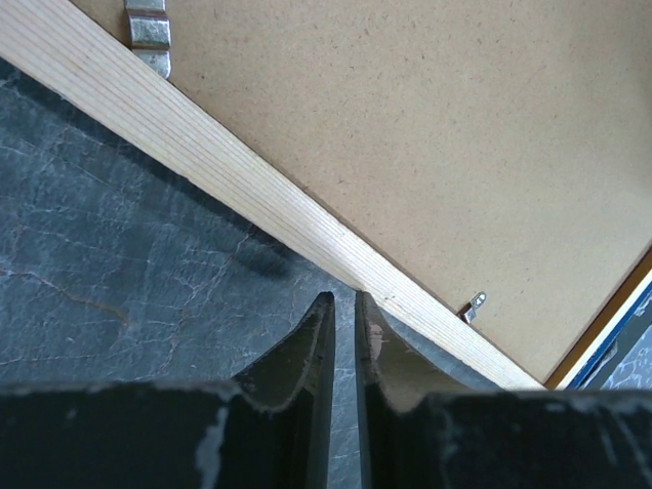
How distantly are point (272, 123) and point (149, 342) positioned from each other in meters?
0.08

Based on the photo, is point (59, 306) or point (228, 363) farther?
point (228, 363)

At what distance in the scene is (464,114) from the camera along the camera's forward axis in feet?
0.48

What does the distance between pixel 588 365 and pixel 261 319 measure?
28.4 cm

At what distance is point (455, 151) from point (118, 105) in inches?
4.22

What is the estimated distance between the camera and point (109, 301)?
4.97 inches

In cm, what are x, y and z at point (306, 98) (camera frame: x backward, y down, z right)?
(-11.7, -3.8, -0.5)

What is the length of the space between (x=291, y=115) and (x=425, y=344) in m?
0.14

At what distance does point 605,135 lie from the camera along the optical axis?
0.20 meters

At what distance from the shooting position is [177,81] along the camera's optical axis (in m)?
0.10

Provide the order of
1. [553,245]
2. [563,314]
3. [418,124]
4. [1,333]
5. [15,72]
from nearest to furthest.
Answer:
[15,72] < [1,333] < [418,124] < [553,245] < [563,314]

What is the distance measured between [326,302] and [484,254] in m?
0.09

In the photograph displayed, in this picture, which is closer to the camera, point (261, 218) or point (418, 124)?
point (261, 218)

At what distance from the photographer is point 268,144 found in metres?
0.12

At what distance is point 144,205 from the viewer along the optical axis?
120 millimetres

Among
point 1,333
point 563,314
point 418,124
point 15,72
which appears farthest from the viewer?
point 563,314

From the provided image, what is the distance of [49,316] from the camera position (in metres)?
0.12

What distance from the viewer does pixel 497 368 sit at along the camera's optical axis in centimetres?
22.3

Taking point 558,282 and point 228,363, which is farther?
point 558,282

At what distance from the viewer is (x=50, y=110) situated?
0.330ft

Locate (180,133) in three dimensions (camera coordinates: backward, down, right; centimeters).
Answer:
(-9.7, -2.4, -3.1)

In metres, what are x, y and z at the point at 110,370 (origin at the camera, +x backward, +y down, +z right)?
(-0.136, 0.038, -0.065)
